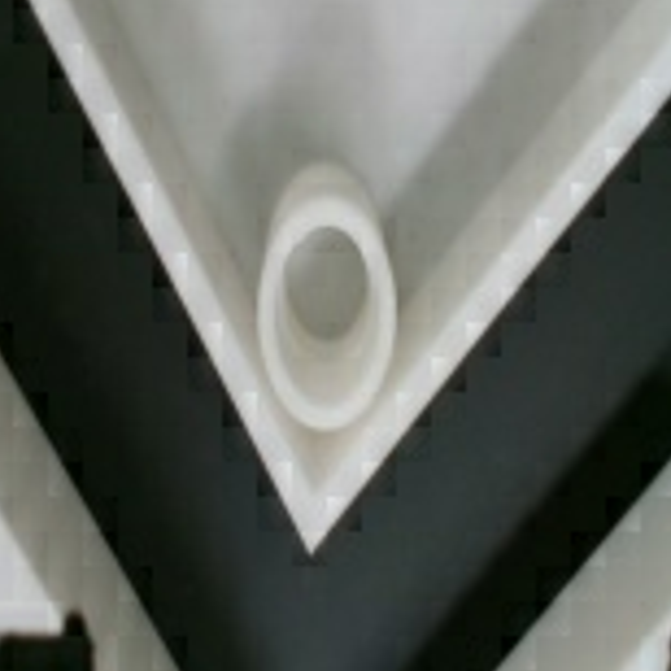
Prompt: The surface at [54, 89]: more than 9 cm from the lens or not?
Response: Yep.

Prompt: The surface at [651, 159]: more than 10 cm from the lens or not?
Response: Yep.

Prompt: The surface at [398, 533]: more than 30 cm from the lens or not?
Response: Nope.

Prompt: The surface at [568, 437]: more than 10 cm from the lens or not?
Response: Yep.

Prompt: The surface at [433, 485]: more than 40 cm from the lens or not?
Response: Nope.

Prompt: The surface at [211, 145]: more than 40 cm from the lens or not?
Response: Nope.

